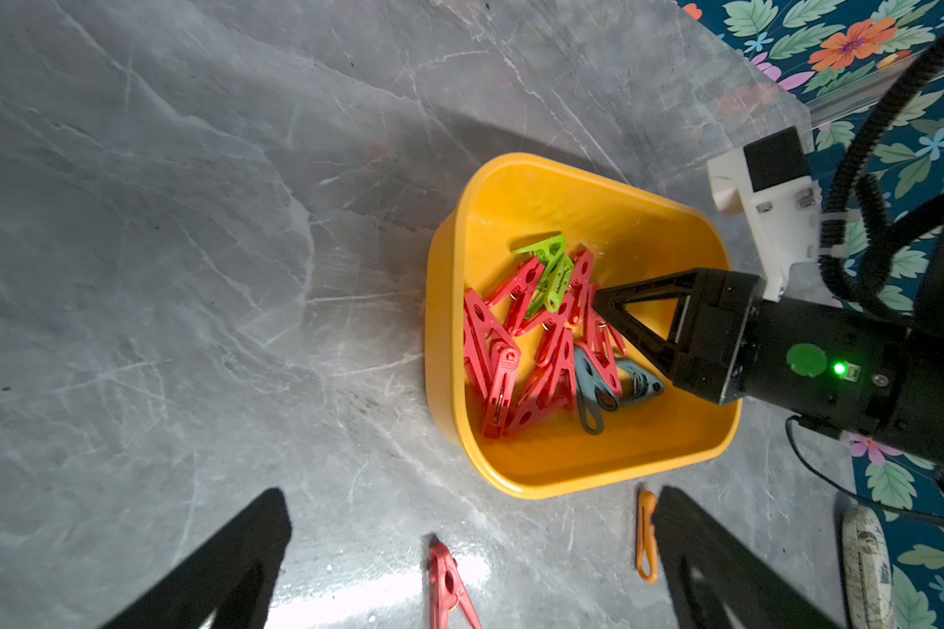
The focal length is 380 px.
<question>Would you need to subtract from the orange plastic clothespin near (641,545)'s x-coordinate to reach the centre's x?</question>
<answer>yes</answer>
<question>If a push sent the red clothespin near (449,594) sliding toward the orange plastic clothespin near (641,545), which direction would it head from the camera's viewpoint, right or left?</question>
<answer>right</answer>
